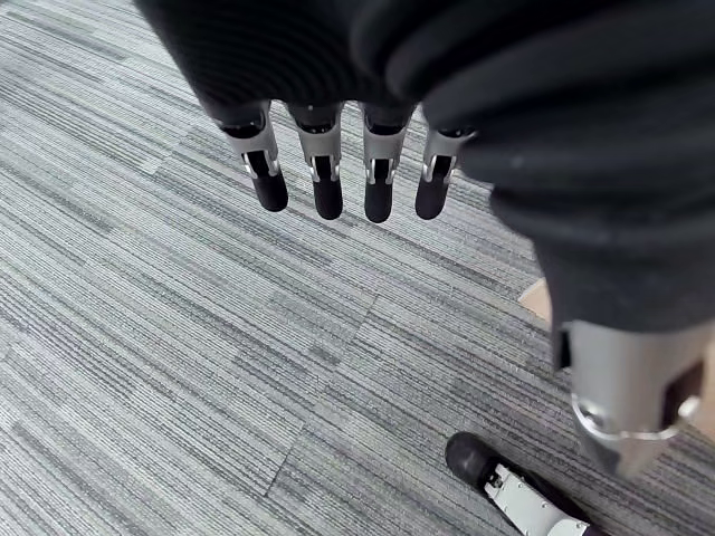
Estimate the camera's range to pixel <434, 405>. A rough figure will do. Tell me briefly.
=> 18in, roughly.
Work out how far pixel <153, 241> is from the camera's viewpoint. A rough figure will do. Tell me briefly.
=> Close to 23in.
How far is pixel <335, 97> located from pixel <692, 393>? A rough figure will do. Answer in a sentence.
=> That's roughly 3in.
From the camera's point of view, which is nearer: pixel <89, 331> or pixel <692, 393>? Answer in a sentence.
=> Pixel <692, 393> is in front.
